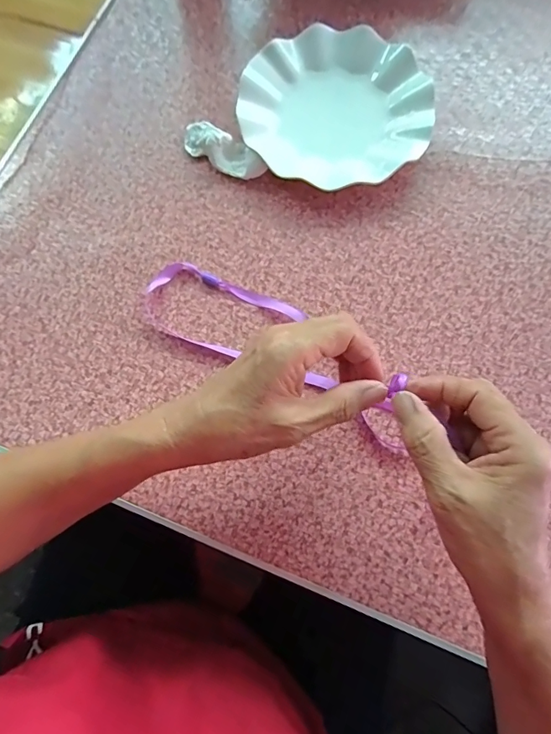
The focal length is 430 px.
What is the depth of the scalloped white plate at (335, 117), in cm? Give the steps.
Endpoints: (235, 106), (434, 106)
True size: about 19.8 cm
Size in pixels = 434 - 235 = 199 px
Depth = focal length * true size / size in pixels = 430 * 19.8 / 199 = 42.8 cm
